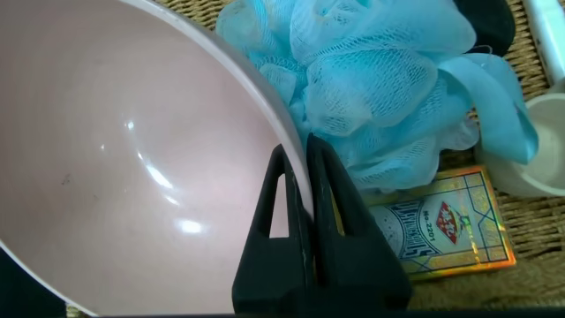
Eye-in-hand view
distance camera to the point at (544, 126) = 17.7 cm
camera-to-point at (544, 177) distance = 17.0 cm
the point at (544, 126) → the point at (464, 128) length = 6.8 cm
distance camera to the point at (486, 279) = 16.5 cm
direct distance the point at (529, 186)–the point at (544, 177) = 2.5 cm
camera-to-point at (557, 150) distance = 17.1 cm
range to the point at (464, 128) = 15.6 cm
